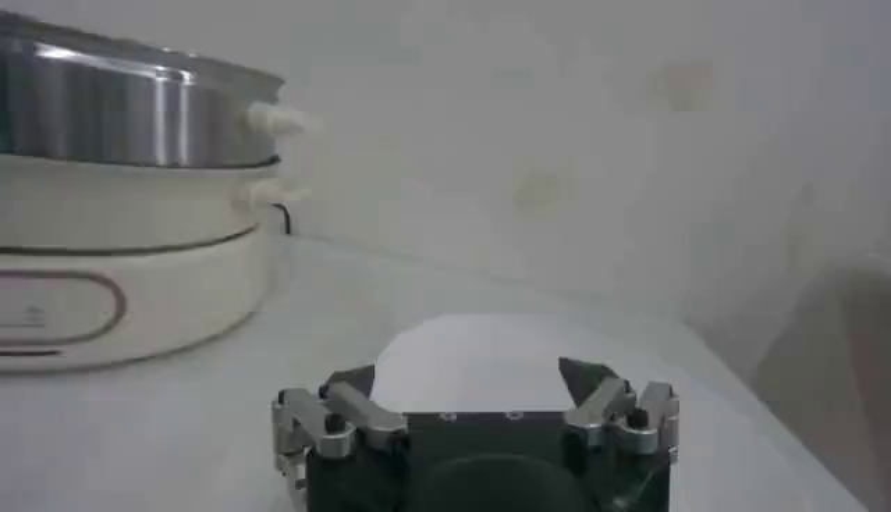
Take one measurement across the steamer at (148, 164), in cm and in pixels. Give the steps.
True size: about 21.8 cm
Edge pixels: (148, 45), (148, 358)
Apparent size = 358 - 45 = 313 px
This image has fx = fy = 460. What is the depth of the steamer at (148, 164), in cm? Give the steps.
Depth = focal length * true size / apparent size = 460 * 21.8 / 313 = 32.0 cm
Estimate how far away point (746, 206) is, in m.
0.619
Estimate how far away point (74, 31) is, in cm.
25.8
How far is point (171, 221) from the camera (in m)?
0.321
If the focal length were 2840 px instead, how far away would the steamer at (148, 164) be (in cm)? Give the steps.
Depth = focal length * true size / apparent size = 2840 * 21.8 / 313 = 197.8 cm
